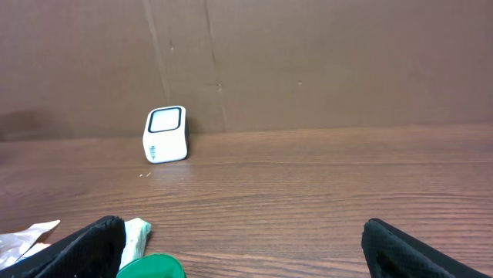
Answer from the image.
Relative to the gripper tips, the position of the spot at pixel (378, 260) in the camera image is lower.
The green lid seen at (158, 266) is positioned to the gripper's left.
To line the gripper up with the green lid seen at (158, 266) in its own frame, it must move 11.0 centimetres down.
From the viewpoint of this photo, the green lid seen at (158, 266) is 20.4 centimetres away.
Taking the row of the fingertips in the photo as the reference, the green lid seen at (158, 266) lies below it.
